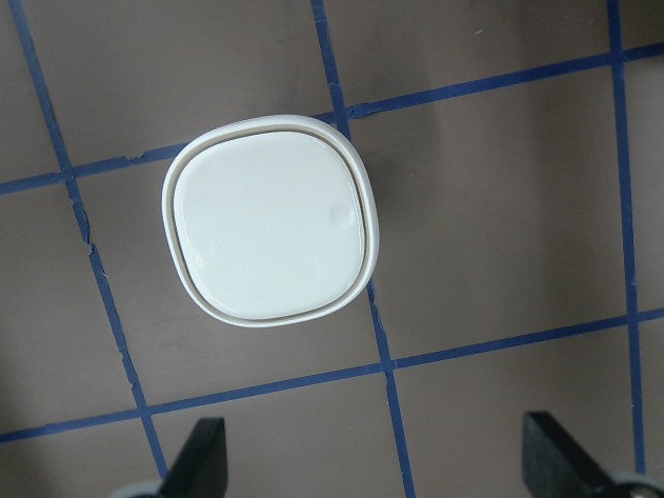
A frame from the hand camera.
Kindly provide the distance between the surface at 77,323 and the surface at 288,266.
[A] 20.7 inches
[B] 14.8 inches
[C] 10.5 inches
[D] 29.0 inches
[C]
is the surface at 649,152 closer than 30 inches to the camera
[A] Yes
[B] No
[A]
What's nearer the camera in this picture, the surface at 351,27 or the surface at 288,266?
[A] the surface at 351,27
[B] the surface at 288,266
[B]
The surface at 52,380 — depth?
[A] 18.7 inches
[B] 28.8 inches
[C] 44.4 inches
[A]
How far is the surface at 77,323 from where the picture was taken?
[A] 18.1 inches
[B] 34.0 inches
[A]
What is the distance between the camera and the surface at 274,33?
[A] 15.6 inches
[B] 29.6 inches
[A]
